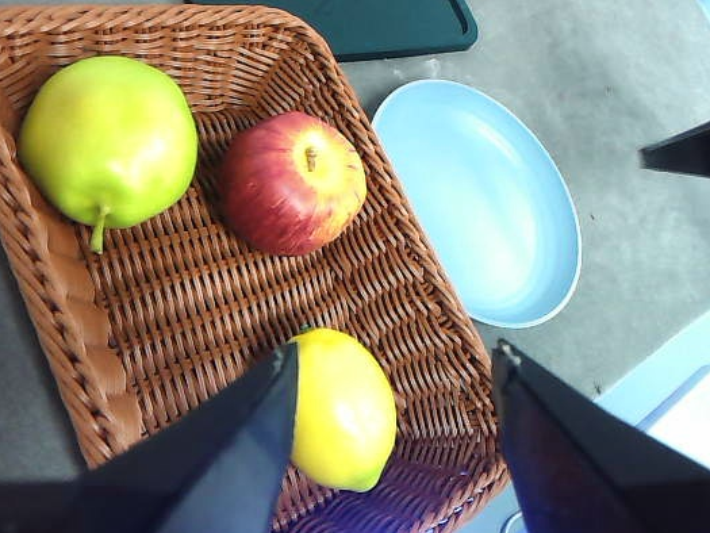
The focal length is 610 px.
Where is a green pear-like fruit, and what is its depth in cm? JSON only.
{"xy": [108, 134], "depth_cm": 25.2}
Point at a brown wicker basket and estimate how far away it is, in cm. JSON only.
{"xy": [148, 325], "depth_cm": 29.8}
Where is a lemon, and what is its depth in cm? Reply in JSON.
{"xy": [346, 405], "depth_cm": 10.0}
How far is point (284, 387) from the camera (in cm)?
10.2
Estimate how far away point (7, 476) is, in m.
0.256
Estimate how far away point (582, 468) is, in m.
0.074
